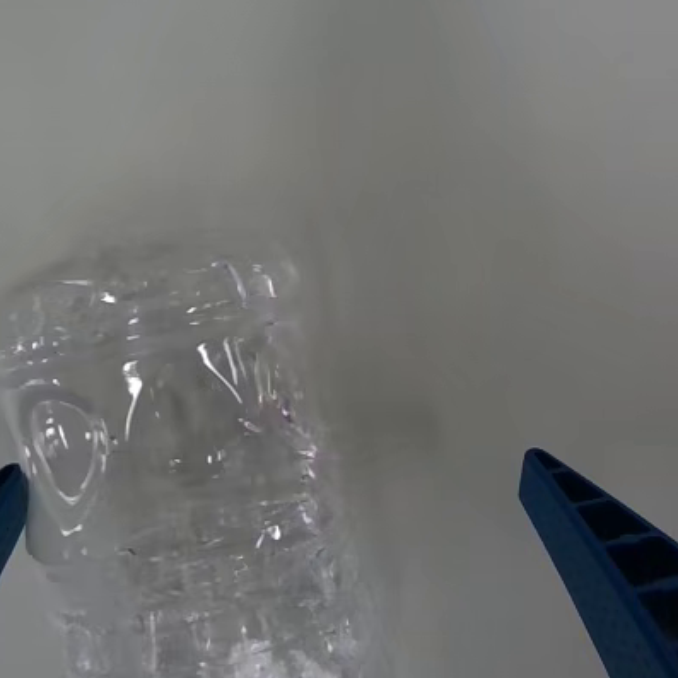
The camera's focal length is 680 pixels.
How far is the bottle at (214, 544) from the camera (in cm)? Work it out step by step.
True span ≈ 7.5 cm
Edge pixels: (47, 579), (335, 519)
Span in pixels = √((335 − 47)² + (579 − 519)²) = 294 px
Depth = focal length × true span / span in pixels = 680 × 7.5 / 294 = 17.3 cm
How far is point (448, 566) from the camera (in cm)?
15.8
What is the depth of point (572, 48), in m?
0.161
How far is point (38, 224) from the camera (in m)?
0.176
